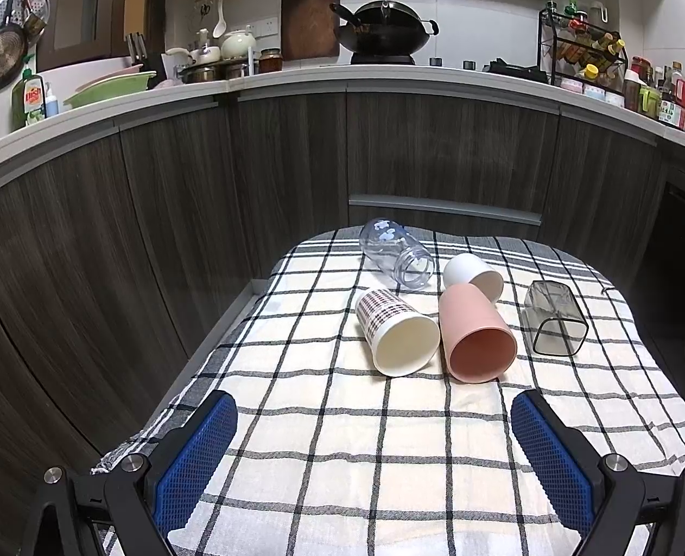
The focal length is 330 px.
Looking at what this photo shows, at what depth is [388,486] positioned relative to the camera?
9.16 inches

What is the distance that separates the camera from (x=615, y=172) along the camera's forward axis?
2.306ft

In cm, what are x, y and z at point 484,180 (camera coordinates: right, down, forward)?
(39.9, -28.6, 86.3)

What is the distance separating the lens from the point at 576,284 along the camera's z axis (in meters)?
0.468

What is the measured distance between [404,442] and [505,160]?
2.718 feet

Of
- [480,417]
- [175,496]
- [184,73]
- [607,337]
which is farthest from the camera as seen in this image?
[184,73]

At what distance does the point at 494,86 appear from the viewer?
0.694 meters

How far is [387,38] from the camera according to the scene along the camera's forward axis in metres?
0.875

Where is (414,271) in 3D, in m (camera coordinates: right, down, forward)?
(0.104, -0.010, 0.472)

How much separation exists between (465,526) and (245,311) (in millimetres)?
1148

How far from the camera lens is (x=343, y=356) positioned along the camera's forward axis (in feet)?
1.205

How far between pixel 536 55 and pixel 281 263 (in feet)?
4.481

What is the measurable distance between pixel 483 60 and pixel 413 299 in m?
1.239

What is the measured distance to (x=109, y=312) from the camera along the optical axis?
0.598m

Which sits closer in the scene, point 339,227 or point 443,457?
point 443,457

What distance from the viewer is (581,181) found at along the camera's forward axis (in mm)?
761

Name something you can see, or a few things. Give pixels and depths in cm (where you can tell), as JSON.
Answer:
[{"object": "checked cloth", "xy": [378, 451], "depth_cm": 26.3}, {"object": "clear bottle-like cup", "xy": [397, 253]}, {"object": "patterned paper cup", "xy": [394, 329], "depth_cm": 31.3}, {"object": "small white cup", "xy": [473, 272], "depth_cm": 39.6}, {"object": "smoky square cup", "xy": [555, 318], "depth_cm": 31.9}, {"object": "pink cup", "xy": [473, 334]}]

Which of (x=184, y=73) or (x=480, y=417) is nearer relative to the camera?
(x=480, y=417)
